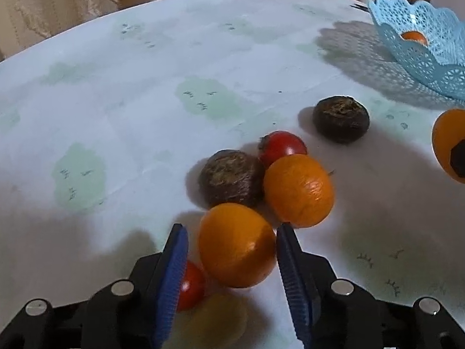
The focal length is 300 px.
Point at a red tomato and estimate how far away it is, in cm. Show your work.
Position in the image: (275, 145)
Edges: (259, 152), (301, 139)
Apparent size = sqrt((301 - 259)^2 + (152 - 139)^2) = 44 px
Actual size ≈ 2.6 cm
Distance = focal length * actual size / apparent size = 300 * 2.6 / 44 = 17.7 cm
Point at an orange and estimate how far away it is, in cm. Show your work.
Position in the image: (297, 186)
Edges: (276, 160), (322, 220)
Apparent size = sqrt((322 - 276)^2 + (220 - 160)^2) = 76 px
Actual size ≈ 3.8 cm
Distance = focal length * actual size / apparent size = 300 * 3.8 / 76 = 15.0 cm
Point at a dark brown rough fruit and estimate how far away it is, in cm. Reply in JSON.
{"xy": [340, 119], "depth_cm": 19.5}
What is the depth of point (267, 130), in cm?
21.8
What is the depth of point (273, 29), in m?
0.35
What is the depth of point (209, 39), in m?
0.33
